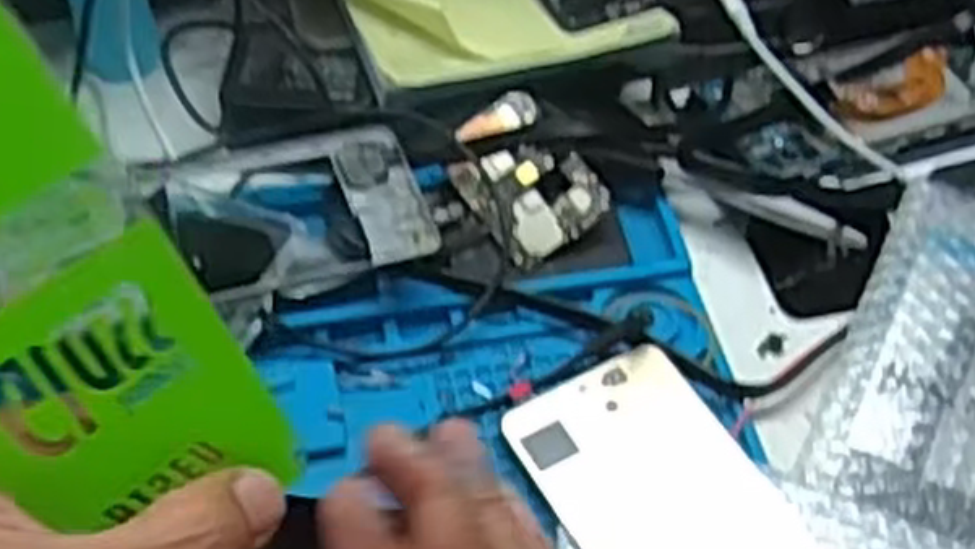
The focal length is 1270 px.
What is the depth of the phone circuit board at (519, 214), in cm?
53.4
